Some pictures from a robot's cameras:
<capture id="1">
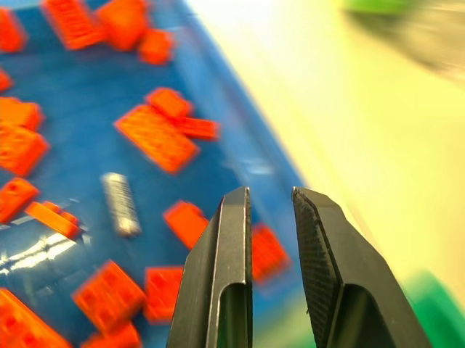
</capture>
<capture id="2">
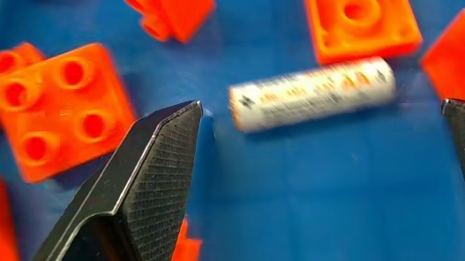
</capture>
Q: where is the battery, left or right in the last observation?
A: Right.
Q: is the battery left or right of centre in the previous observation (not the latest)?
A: Left.
